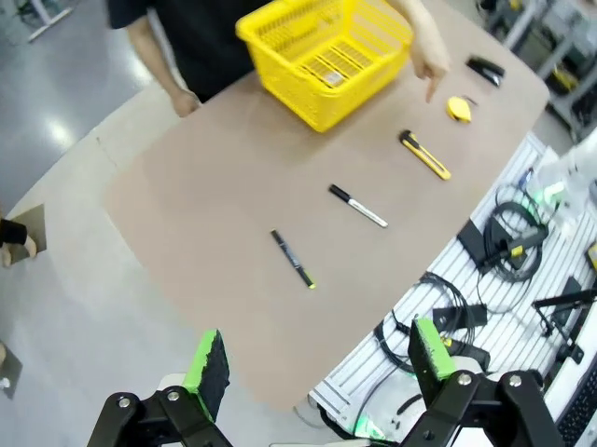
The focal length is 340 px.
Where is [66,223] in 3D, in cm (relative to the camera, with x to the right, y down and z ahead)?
(-124.5, -0.9, 153.6)

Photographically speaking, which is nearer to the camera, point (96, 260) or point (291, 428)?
point (291, 428)

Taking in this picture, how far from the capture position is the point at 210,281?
0.609 meters

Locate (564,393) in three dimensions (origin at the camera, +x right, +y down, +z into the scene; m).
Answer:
(0.723, 0.453, 0.615)

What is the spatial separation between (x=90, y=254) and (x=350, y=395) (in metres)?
1.442

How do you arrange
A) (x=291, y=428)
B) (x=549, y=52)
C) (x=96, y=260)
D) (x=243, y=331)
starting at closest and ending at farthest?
(x=243, y=331)
(x=291, y=428)
(x=96, y=260)
(x=549, y=52)

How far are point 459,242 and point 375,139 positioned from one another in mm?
348

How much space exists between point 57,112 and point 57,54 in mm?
695

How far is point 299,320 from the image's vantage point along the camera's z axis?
59.4 centimetres

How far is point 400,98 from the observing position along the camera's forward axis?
0.744m

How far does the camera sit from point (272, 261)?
24.58 inches

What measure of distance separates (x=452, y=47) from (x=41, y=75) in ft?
8.945

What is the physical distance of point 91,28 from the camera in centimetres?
203.1

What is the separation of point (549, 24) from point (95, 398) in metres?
4.568

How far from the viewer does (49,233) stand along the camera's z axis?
151.8 centimetres

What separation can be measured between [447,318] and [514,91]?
2.209 feet

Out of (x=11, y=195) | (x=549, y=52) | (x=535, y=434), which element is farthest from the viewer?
(x=549, y=52)

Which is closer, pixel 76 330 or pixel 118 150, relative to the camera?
pixel 76 330

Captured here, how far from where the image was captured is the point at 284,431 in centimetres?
130.5

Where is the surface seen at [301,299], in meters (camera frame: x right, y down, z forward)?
(0.009, 0.134, 0.605)

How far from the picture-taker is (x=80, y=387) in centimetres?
130.5

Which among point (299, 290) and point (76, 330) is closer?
point (299, 290)

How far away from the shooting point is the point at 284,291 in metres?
0.609
